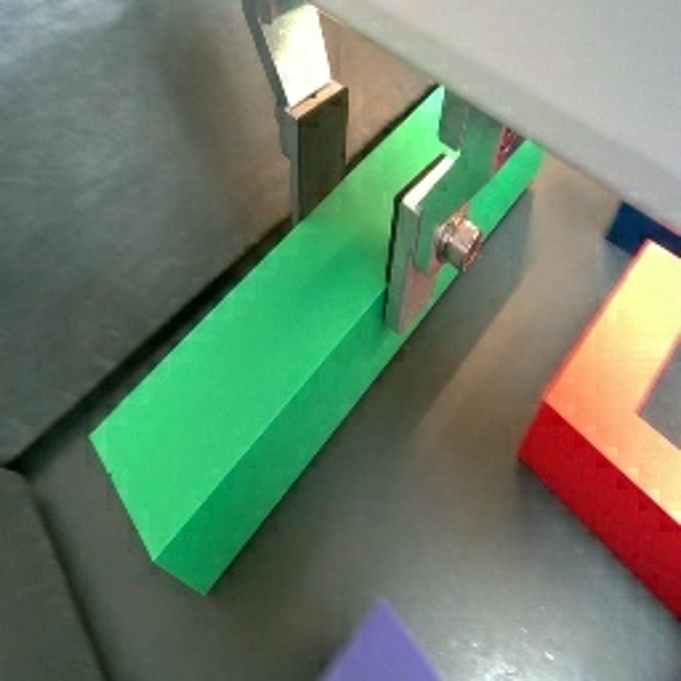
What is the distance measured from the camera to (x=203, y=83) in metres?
0.180

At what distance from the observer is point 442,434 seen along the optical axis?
152 millimetres

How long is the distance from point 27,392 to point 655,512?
205 mm

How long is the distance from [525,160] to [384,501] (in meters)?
0.131

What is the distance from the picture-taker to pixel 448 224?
122 millimetres

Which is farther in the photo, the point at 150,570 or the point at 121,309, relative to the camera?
the point at 121,309

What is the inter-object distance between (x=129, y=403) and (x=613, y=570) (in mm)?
155

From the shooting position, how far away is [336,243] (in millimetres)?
153

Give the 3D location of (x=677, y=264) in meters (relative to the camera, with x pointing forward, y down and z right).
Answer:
(0.138, -0.020, 0.115)

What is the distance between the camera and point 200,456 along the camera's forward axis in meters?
0.121

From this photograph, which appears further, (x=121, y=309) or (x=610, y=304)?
(x=121, y=309)

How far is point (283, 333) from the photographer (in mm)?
137

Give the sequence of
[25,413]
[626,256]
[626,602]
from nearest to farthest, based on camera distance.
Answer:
[626,602] < [25,413] < [626,256]

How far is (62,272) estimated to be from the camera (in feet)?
0.520

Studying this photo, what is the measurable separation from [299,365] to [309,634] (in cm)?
6.2

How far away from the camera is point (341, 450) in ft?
0.499

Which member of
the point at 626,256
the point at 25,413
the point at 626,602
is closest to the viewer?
the point at 626,602

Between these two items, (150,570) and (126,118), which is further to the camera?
(126,118)

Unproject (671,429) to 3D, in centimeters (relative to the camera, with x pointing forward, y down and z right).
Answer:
(14.5, 2.3, 11.9)

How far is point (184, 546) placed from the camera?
0.387ft

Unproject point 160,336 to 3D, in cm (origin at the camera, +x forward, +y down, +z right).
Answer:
(17.9, -0.2, -7.4)

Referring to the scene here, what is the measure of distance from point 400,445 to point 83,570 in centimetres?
11.4

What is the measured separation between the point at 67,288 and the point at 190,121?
0.072 meters
